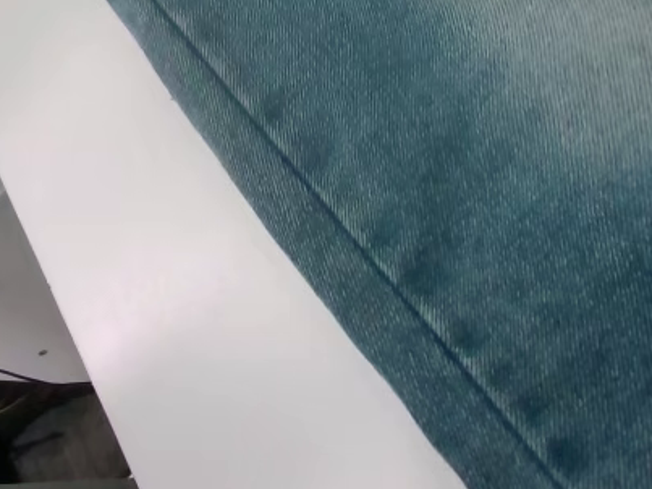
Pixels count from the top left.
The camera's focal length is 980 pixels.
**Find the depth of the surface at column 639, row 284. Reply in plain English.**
The image puts the surface at column 639, row 284 at a depth of 0.208 meters.

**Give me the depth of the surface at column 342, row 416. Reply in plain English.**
The surface at column 342, row 416 has a depth from the camera of 0.251 meters.

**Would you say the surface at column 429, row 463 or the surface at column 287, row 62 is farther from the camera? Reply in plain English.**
Of the pair the surface at column 429, row 463 and the surface at column 287, row 62, the one farther out is the surface at column 287, row 62.

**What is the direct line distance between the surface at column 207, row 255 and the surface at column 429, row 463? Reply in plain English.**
Taking depth into account, the surface at column 207, row 255 and the surface at column 429, row 463 are 0.093 meters apart.

